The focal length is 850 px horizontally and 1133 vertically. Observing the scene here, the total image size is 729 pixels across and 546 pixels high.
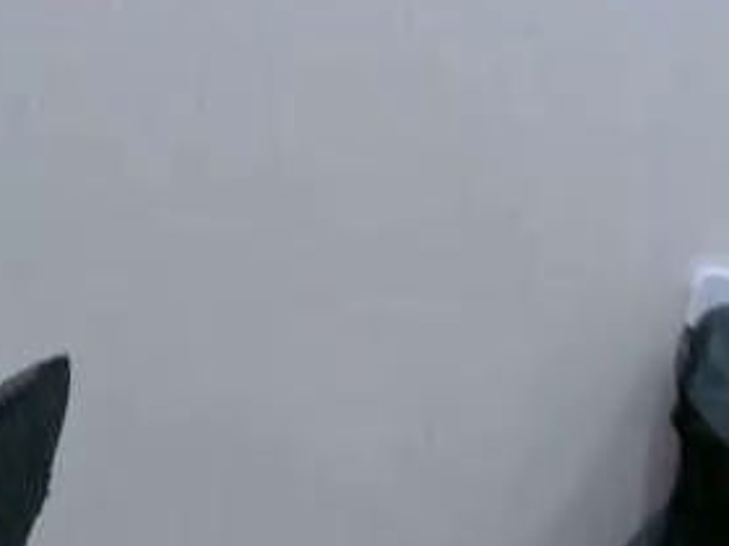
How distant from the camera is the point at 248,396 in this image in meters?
0.432

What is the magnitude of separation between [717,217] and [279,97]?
9.50 inches

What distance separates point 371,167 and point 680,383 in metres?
0.181

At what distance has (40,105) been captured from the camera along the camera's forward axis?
0.422m

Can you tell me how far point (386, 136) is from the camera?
0.446 m

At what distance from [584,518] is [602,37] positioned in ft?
0.634

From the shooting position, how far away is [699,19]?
0.471 meters

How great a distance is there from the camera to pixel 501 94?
455 millimetres

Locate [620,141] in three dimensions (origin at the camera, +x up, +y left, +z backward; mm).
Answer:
(51, -137, -464)

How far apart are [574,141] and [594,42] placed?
41mm

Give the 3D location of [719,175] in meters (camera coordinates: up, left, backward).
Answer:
(0.038, -0.193, -0.471)

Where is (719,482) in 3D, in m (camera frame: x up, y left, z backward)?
(-0.079, -0.177, -0.419)

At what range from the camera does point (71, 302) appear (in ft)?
1.383

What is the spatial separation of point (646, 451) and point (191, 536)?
24.8cm

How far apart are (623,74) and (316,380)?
20.5 centimetres

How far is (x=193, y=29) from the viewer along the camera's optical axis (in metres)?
0.434

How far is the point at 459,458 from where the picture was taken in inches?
17.58

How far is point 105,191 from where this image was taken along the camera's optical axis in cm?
42.6
